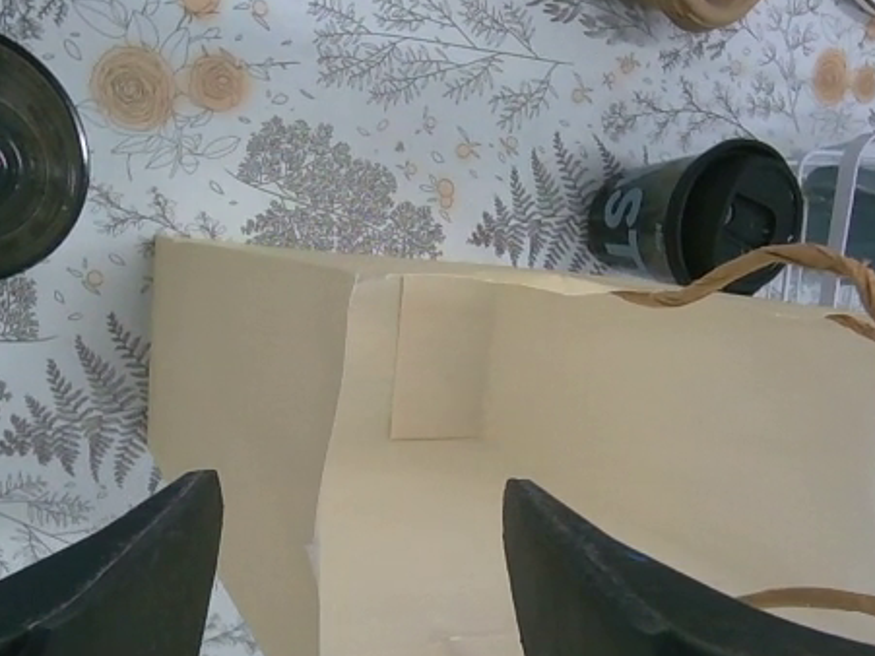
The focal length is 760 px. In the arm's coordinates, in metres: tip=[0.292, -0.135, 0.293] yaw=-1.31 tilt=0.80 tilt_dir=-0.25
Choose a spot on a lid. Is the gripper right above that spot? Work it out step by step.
Lid: pixel (744, 200)
Spot straight below the gripper: (124, 339)
Error right in the picture ≈ 0.304 m
Error up in the picture ≈ 0.072 m
Picture right, in the arm's axes = (cos(yaw), sin(yaw)) = (cos(-1.31), sin(-1.31)) = (0.258, -0.966)
Picture up, in the arm's axes = (-sin(yaw), cos(yaw)) = (0.966, 0.258)
Move = error right × picture right + error up × picture up = 0.304 × (0.258, -0.966) + 0.072 × (0.966, 0.258) = (0.148, -0.275) m
New position = tip + move = (0.292, -0.135) + (0.148, -0.275) = (0.440, -0.410) m
Distance to move = √(0.148² + (-0.275)²) = 0.312 m
Lined up (within 0.02 m)? 0.312 ≥ 0.02, so no
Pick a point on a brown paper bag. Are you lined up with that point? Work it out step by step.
Brown paper bag: pixel (365, 398)
Spot straight below the gripper: (124, 339)
Error right in the picture ≈ 0.127 m
Error up in the picture ≈ -0.038 m
Picture right, in the arm's axes = (cos(yaw), sin(yaw)) = (cos(-1.31), sin(-1.31)) = (0.258, -0.966)
Picture up, in the arm's axes = (-sin(yaw), cos(yaw)) = (0.966, 0.258)
Move = error right × picture right + error up × picture up = 0.127 × (0.258, -0.966) + (-0.038) × (0.966, 0.258) = (-0.004, -0.132) m
New position = tip + move = (0.292, -0.135) + (-0.004, -0.132) = (0.288, -0.267) m
Distance to move = √((-0.004)² + (-0.132)²) = 0.132 m
Lined up (within 0.02 m)? 0.132 ≥ 0.02, so no
